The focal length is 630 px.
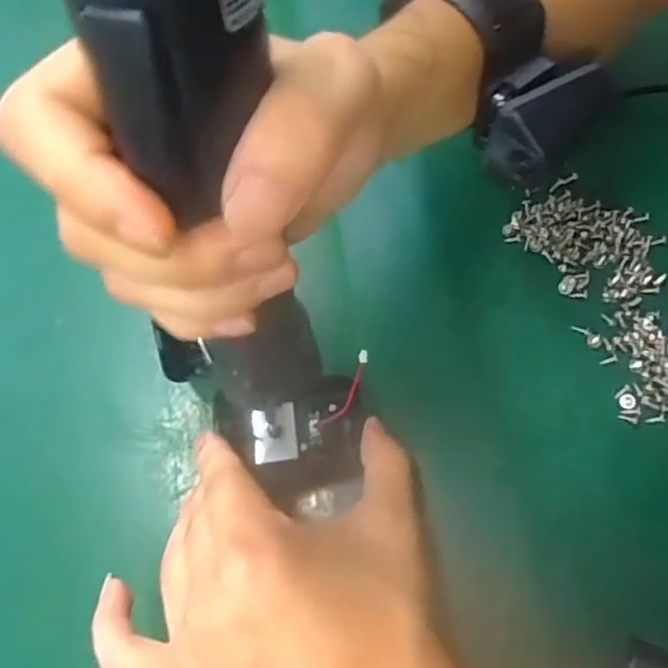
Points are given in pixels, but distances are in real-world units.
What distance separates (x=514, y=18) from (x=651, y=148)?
137 mm

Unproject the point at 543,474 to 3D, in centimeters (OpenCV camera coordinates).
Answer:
(9.7, 6.3, 29.4)

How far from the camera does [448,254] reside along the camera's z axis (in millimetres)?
324

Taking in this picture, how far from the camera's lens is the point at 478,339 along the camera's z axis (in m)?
0.314

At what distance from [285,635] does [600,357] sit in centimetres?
19.1

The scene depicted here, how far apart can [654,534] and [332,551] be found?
0.148m

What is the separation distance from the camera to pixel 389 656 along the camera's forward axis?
21.7 centimetres

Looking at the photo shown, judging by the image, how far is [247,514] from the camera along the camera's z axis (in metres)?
0.226

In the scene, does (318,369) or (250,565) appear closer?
(250,565)

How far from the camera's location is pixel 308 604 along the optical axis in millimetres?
218

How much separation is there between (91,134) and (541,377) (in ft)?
0.777

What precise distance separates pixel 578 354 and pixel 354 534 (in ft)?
0.476

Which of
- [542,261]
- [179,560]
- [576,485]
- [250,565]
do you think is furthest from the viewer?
[542,261]

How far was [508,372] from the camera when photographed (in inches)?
12.14

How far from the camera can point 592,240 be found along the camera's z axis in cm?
32.1

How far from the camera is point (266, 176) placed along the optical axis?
14.0cm

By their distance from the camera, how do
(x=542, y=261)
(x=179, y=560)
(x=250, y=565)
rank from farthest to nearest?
1. (x=542, y=261)
2. (x=179, y=560)
3. (x=250, y=565)

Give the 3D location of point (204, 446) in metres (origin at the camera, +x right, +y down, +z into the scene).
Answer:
(-0.054, 0.046, 0.282)

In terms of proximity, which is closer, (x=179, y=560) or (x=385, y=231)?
(x=179, y=560)

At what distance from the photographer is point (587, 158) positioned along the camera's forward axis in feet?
1.082

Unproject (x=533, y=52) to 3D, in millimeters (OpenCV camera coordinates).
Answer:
(83, -118, 246)

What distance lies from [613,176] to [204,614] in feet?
0.929
